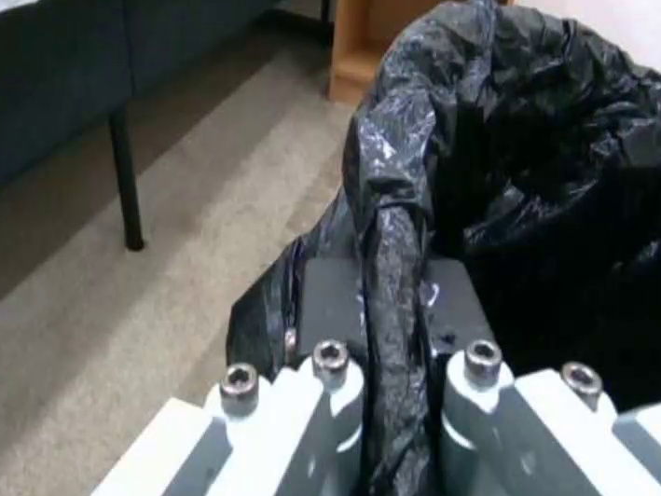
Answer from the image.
Q1. what's the real distance the surface at (6, 406) to the surface at (154, 142)
A1. Roughly 20.7 inches.

Q2. I'd like the distance from the camera to the surface at (540, 479).
A2. Roughly 2.9 inches.

Q3. Could you work out the distance between the surface at (75, 63) and the surface at (654, 314)?
A3. Roughly 21.8 inches.

